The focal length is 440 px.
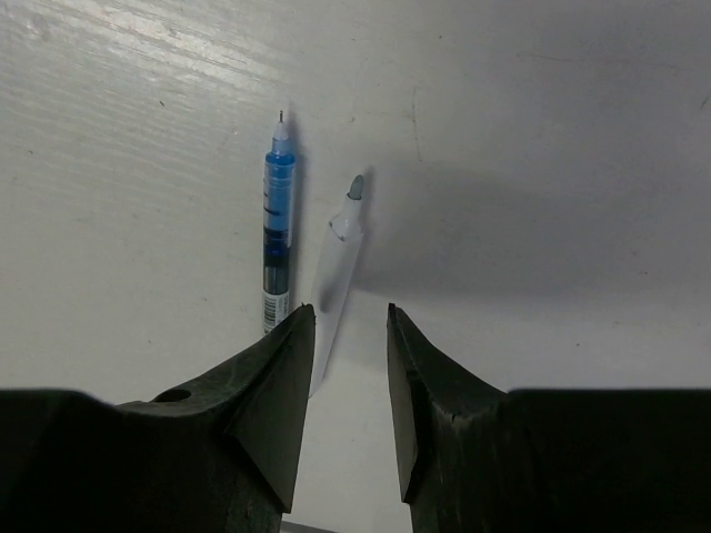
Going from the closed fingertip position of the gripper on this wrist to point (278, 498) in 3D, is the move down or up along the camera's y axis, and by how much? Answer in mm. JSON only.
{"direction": "down", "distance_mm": 35}

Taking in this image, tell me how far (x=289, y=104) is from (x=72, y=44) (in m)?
0.06

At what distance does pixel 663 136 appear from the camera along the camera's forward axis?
0.406 ft

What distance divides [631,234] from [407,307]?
3.21 inches

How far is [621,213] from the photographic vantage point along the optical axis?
0.14 metres

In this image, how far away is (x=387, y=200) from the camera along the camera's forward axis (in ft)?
0.47

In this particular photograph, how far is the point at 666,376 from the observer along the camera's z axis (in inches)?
7.35

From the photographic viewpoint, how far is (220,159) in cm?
13.6

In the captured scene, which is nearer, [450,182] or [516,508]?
[516,508]

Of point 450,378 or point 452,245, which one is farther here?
point 452,245

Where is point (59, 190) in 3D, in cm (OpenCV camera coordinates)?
(-10.3, -2.5, 14.6)

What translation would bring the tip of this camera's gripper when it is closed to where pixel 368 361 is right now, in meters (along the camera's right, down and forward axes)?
(0.007, 0.024, 0.042)

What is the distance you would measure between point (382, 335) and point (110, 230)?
11.0 cm

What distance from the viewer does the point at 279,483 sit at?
0.10 metres

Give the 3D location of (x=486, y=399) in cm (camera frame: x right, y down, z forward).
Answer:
(2.1, 2.3, 7.4)

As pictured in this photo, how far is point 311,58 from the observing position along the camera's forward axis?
11.7cm

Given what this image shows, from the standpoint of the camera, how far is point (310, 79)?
0.12m

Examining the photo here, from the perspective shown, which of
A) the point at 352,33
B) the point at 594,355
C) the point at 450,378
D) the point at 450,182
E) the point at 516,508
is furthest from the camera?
the point at 594,355

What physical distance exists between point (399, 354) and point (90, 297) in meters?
0.14

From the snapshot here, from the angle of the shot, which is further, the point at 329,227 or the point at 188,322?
the point at 188,322

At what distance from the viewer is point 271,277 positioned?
0.16m

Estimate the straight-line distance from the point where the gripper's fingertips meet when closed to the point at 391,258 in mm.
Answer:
27

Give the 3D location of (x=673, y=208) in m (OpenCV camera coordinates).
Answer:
(0.099, -0.018, 0.137)

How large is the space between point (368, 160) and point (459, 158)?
28mm

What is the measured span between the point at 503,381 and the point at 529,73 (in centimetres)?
13.1

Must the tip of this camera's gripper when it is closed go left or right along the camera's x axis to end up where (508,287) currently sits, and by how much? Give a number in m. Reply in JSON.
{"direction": "right", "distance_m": 0.059}

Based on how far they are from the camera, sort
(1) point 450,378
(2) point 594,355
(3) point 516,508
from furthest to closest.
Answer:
(2) point 594,355
(1) point 450,378
(3) point 516,508
